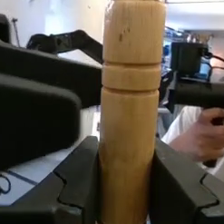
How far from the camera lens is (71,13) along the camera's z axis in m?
3.505

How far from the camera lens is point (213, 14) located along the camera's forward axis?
4.657 m

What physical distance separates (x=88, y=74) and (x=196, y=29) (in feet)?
16.616

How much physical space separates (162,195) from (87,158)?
0.074ft

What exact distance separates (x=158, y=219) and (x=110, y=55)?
0.154 ft

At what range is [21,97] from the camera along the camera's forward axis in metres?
0.062

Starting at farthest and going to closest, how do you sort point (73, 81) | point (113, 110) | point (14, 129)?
point (73, 81), point (113, 110), point (14, 129)

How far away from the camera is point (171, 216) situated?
7.2 cm

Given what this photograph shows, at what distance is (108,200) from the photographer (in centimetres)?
9.0

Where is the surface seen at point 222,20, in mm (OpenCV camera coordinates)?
(1714, -1430, 4619)

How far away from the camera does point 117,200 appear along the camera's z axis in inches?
3.50

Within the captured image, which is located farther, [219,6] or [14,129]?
[219,6]

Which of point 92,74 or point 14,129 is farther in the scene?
point 92,74

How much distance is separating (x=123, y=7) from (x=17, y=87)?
37 millimetres

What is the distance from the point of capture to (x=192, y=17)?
4800 mm

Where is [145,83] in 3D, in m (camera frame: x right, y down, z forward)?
(0.009, -0.008, 0.084)

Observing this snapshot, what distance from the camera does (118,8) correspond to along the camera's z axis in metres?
0.080

